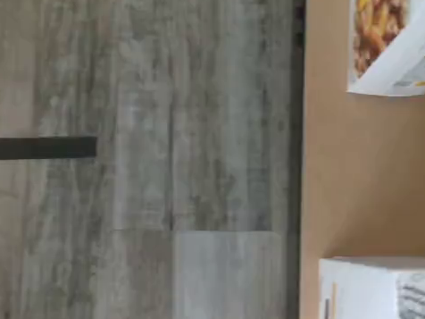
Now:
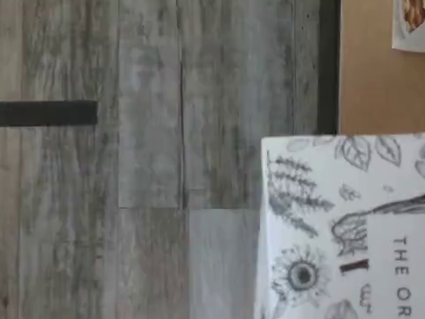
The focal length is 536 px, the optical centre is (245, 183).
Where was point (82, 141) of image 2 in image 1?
[82, 172]
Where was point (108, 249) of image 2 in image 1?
[101, 267]
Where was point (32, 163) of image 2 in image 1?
[37, 190]
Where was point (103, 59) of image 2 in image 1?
[103, 101]
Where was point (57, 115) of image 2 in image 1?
[61, 149]
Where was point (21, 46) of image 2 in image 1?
[33, 89]
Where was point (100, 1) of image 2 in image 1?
[102, 52]
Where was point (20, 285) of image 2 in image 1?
[22, 299]
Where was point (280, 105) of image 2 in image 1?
[257, 142]
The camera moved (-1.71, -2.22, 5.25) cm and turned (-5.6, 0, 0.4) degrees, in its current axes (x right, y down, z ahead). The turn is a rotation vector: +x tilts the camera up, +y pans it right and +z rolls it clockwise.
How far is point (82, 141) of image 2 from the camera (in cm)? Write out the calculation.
Match in image 1: (82, 172)
Lens distortion: small
Without the rotation = (82, 172) rotated by (5.6, 0, -0.4) degrees = (81, 120)
Parallax in y = 120 − 141 = -21 px
Pixels from centre = 120 − 183 = -63 px
Depth = (focal length × move down − pixels from centre × move ahead) / parallax = (536 × (-2.22) − (-63) × 5.25) / (-21) = (-1189.92 − (-330.75)) / (-21) = -859.17 / (-21) = 40.9 cm
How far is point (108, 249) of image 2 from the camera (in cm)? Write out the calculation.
Match in image 1: (101, 267)
Lens distortion: small
Without the rotation = (101, 267) rotated by (5.6, 0, -0.4) degrees = (103, 215)
Parallax in y = 215 − 249 = -34 px
Pixels from centre = 215 − 183 = 32 px
Depth = (focal length × move down − pixels from centre × move ahead) / parallax = (536 × (-2.22) − 32 × 5.25) / (-34) = (-1189.92 − 168) / (-34) = -1357.92 / (-34) = 39.9 cm
